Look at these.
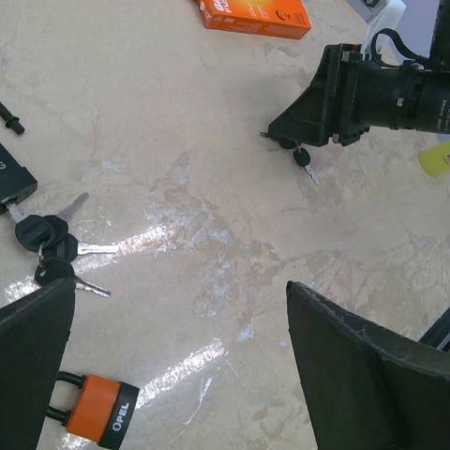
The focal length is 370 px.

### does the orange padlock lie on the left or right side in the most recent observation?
left

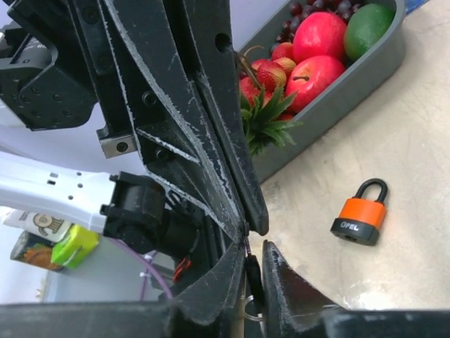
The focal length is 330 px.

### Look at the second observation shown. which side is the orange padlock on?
right

